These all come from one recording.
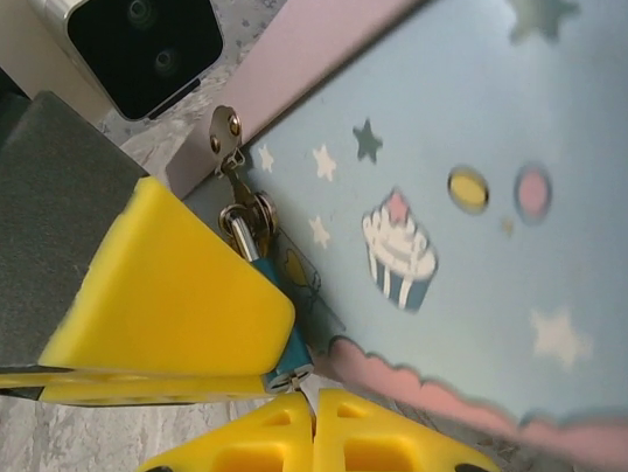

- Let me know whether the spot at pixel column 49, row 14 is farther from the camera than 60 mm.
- yes
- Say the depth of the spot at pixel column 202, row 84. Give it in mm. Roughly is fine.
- Depth: 643 mm.
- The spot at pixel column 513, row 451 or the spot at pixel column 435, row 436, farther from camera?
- It's the spot at pixel column 513, row 451.
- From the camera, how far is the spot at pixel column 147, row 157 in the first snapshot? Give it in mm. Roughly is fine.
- Roughly 547 mm.
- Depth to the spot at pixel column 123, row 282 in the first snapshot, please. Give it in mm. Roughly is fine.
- Maybe 69 mm.
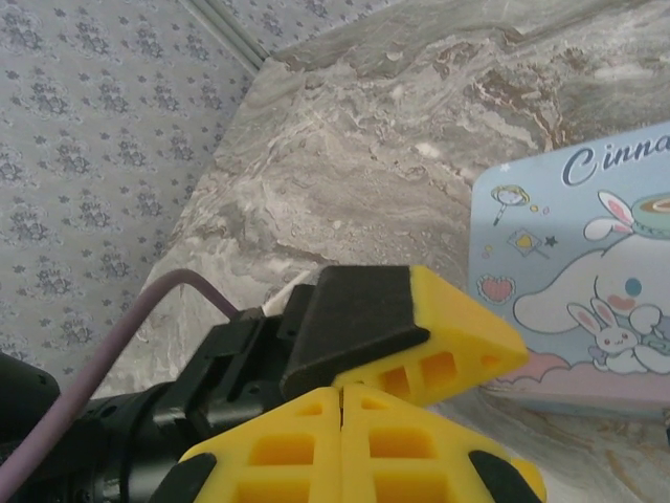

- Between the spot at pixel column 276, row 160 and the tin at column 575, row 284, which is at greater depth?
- the spot at pixel column 276, row 160
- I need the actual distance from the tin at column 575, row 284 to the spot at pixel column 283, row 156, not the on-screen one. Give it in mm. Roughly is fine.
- Straight line: 425 mm.
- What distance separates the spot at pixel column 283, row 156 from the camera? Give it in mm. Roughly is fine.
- Estimated at 541 mm.
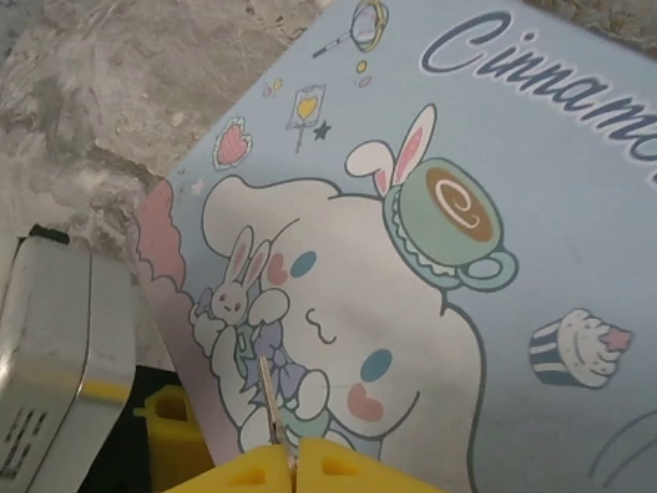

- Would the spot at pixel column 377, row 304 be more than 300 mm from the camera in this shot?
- no
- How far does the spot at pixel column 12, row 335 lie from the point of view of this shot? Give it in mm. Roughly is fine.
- It's about 97 mm away.
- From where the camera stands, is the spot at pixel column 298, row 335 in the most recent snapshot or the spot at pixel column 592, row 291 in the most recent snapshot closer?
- Closer: the spot at pixel column 592, row 291 in the most recent snapshot
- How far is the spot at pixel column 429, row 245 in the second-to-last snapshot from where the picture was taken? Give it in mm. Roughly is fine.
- 333 mm.
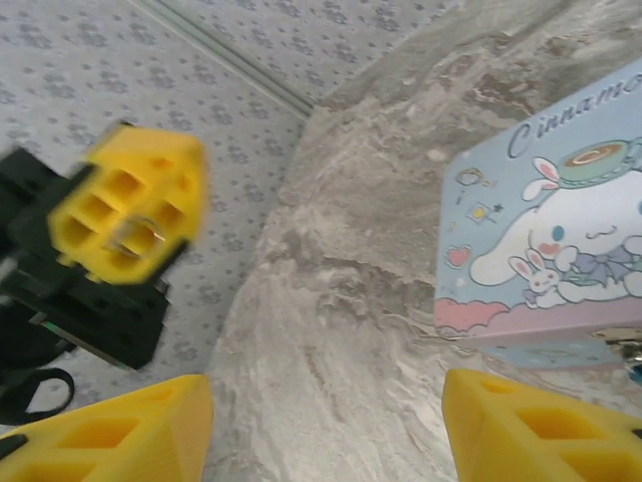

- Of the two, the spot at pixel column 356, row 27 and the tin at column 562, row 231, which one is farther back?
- Farther: the spot at pixel column 356, row 27
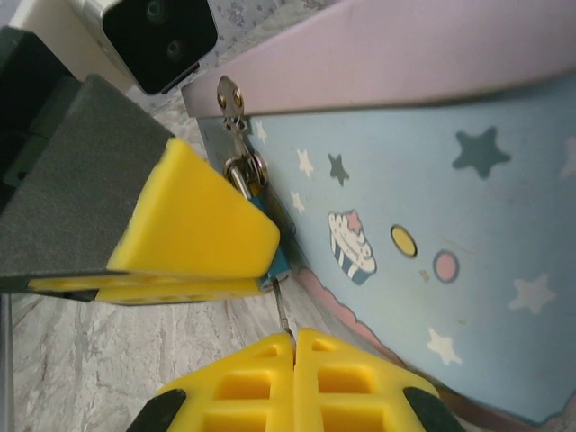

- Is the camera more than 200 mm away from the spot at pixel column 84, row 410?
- yes
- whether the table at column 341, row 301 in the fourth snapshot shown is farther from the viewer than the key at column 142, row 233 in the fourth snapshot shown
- yes
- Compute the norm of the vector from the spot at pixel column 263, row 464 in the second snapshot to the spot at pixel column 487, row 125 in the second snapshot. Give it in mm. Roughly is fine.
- Looks like 346 mm.
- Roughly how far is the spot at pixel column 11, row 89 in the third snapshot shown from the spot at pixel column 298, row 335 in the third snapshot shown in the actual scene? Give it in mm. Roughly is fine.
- 508 mm or so.
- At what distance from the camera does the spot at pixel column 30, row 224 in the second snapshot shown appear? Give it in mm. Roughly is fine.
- Its depth is about 560 mm.
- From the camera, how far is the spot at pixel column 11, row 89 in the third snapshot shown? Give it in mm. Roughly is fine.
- Maybe 529 mm.
